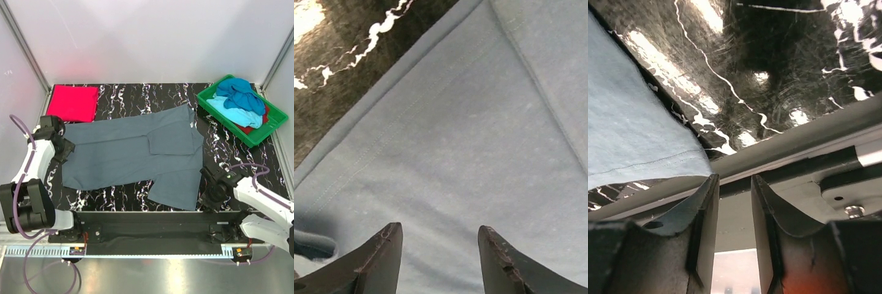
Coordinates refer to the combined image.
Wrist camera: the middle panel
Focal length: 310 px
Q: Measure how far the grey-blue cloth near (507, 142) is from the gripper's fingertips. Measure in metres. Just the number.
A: 0.109
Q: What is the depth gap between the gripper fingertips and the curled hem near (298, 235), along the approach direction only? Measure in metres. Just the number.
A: 0.032
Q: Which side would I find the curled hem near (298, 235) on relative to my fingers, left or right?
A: left
